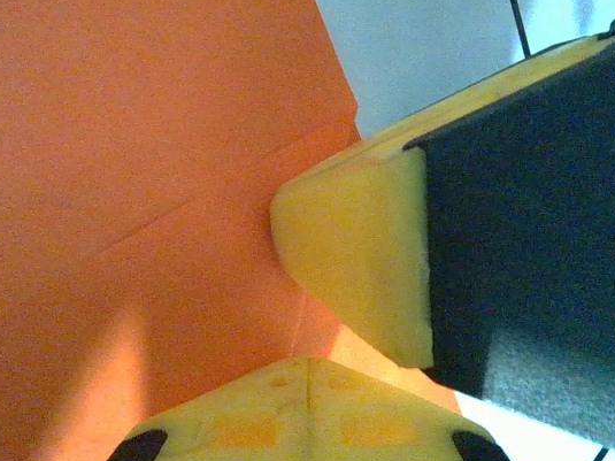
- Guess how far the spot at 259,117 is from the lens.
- 92mm
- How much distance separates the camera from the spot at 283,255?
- 91mm
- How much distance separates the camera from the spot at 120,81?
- 77mm
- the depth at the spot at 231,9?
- 89mm
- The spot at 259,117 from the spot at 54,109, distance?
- 37mm
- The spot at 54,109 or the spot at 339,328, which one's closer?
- The spot at 54,109
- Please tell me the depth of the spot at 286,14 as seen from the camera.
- 96mm
